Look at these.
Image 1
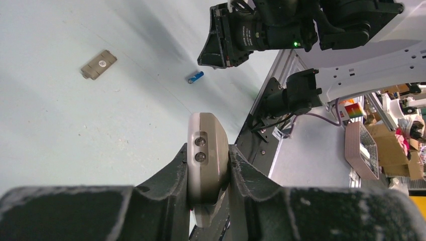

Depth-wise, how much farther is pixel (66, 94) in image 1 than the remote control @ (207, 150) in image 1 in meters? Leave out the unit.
0.202

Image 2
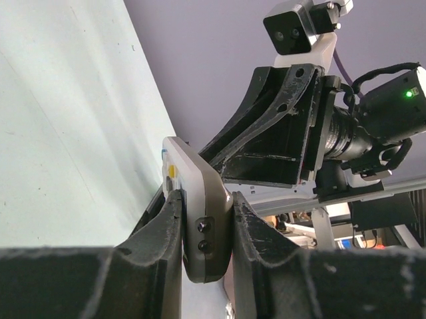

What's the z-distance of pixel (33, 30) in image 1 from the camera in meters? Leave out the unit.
0.301

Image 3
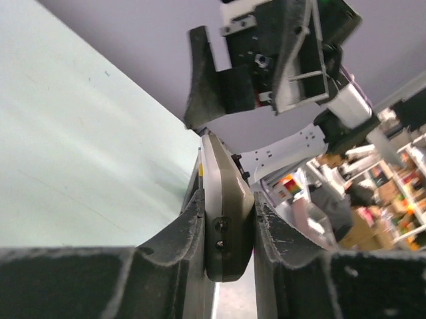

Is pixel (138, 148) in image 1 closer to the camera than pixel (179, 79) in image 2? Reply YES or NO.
YES.

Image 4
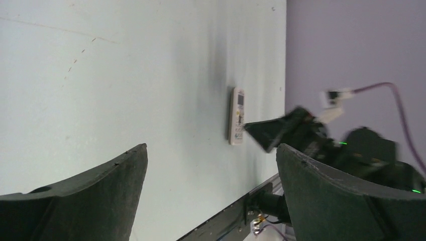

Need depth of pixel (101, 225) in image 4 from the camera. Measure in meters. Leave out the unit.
0.087

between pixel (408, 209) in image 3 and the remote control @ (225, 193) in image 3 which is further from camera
pixel (408, 209) in image 3

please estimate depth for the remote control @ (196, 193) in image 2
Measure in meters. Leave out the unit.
0.110

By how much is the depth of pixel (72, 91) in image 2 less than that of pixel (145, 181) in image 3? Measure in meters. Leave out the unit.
0.163

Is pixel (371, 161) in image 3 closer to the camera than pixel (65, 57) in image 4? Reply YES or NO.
NO.

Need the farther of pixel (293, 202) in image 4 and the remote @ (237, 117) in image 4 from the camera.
remote @ (237, 117) in image 4

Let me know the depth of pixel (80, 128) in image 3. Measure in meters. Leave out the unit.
0.592

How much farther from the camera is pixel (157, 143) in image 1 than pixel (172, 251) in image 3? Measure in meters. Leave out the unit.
0.294

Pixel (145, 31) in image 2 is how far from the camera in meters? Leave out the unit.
0.802

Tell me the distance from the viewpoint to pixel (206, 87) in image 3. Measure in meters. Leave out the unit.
0.304

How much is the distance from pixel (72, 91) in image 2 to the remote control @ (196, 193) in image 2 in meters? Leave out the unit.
0.440

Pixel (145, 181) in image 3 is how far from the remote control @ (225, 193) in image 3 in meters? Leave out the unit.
0.544

